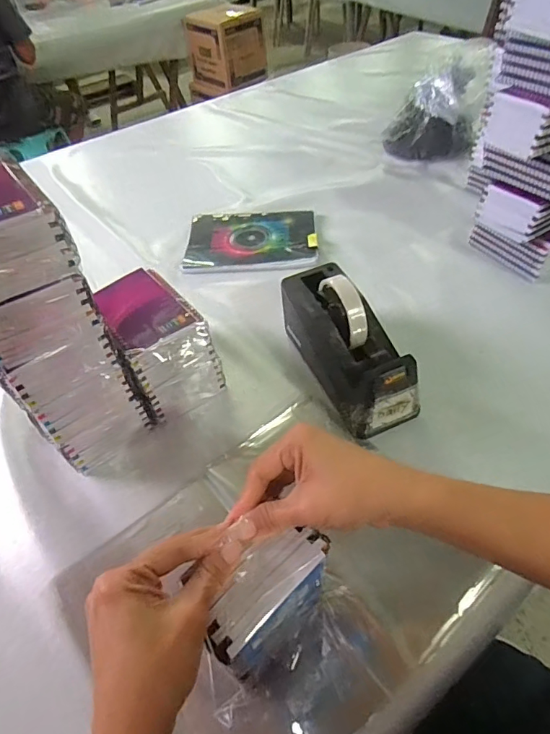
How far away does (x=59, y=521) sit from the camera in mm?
469

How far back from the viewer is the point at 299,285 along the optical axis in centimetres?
55.8

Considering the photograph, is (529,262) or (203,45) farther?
(203,45)

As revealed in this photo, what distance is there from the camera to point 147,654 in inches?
9.29

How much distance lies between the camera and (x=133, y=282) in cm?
55.3

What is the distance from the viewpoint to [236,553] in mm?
300

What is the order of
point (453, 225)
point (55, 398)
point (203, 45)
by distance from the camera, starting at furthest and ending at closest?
point (203, 45)
point (453, 225)
point (55, 398)

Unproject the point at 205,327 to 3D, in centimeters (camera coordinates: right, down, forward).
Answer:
(-7.7, -4.3, 50.8)

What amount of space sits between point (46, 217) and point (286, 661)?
0.390 metres

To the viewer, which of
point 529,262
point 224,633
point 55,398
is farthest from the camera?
point 529,262

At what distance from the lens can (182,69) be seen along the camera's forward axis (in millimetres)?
2364

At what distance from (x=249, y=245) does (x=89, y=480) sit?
44.5 centimetres

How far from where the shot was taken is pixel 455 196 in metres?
0.822

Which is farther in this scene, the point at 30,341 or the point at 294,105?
the point at 294,105

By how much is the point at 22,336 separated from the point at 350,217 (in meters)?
0.602

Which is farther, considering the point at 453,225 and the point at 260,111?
the point at 260,111

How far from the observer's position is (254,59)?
2.041 metres

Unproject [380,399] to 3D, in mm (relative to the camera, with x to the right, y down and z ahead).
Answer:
(107, 32, 466)

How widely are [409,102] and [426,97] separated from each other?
0.143ft

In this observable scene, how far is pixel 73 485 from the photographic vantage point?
0.499 metres

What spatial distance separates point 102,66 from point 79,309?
7.754ft

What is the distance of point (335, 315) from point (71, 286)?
0.265m

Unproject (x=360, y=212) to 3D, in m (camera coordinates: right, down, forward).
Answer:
(0.152, -0.275, 0.819)
